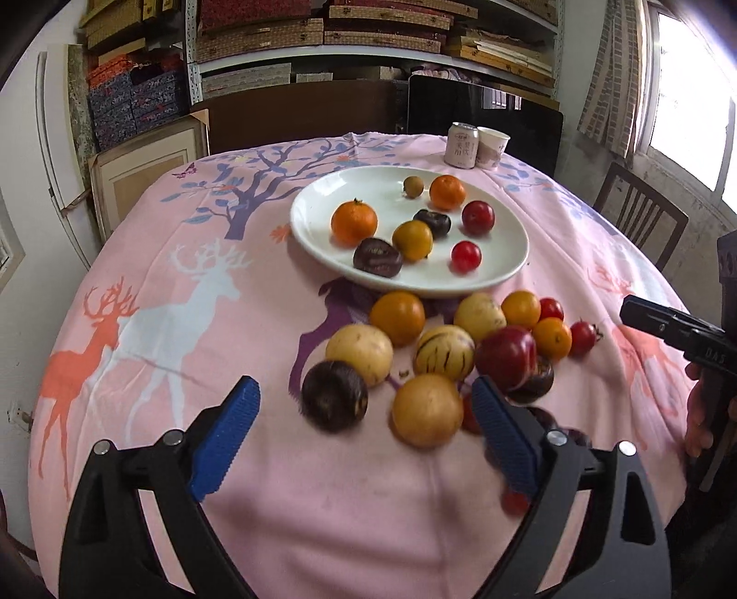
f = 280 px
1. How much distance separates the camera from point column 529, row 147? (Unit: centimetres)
117.9 cm.
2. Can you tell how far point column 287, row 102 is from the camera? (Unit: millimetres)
934 mm.
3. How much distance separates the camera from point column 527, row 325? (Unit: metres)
0.196 m.
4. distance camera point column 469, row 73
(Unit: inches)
40.9 in.
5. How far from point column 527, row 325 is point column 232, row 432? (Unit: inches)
8.2 in.
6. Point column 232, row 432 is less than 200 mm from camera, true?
Yes.
